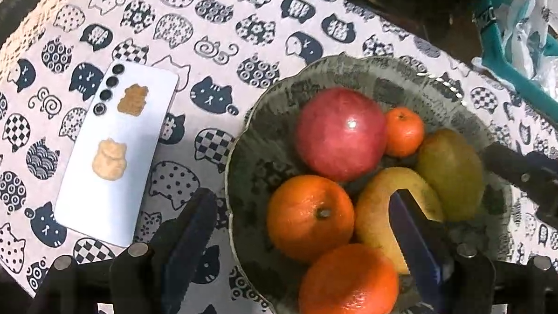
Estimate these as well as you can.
Is the white phone to the left or right of the red pomegranate in the image? left
If the robot picked up the green mango near x=451, y=171, would it need to carry it left or right to reach the white phone? left
To reach the red pomegranate, which way would the grey patterned bowl near x=452, y=114 need to slide across the image, right or left? left
In comparison with the small tangerine, is the white phone positioned left or right in the photo? left
The grey patterned bowl near x=452, y=114 stays put; to reach it, must the yellow mango near x=377, y=216 move farther from the camera or closer to it? farther
In relation to the yellow mango near x=377, y=216, is the white phone right or left in the image? left
